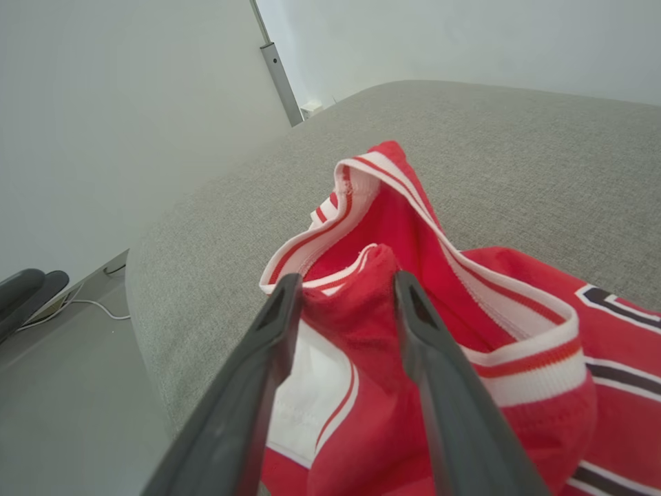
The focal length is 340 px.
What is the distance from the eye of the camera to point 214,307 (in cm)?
27.2

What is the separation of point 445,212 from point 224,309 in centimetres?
17.8

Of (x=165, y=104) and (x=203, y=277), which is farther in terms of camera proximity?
(x=165, y=104)

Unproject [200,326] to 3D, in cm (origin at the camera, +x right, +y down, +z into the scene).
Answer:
(-10.1, 6.2, 26.7)

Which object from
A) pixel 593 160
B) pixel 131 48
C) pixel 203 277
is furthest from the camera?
pixel 131 48

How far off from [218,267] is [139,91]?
759mm

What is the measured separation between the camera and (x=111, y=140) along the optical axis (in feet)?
2.827

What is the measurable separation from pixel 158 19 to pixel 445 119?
81.2 cm

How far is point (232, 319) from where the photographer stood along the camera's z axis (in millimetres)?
249

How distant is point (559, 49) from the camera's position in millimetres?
440

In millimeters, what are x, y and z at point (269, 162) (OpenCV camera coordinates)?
(-71, -100, 414)

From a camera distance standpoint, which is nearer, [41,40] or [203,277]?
[203,277]

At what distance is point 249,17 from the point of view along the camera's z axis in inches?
35.87

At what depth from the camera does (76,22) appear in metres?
0.756

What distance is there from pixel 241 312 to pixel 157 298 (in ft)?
0.409

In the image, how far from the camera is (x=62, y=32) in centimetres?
75.1

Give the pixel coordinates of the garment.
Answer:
[538, 303]

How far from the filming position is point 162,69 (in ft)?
2.830
